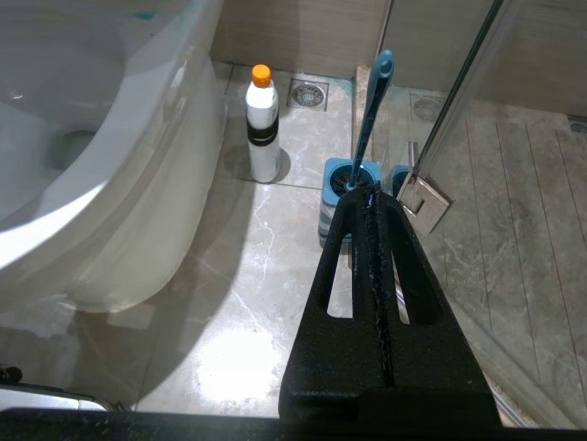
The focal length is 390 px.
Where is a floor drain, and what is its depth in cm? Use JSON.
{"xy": [306, 90], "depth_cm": 102.5}
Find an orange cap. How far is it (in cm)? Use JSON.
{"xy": [260, 72], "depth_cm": 67.1}
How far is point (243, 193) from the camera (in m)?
0.849
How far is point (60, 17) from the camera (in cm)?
54.4
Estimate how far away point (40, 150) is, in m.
0.599
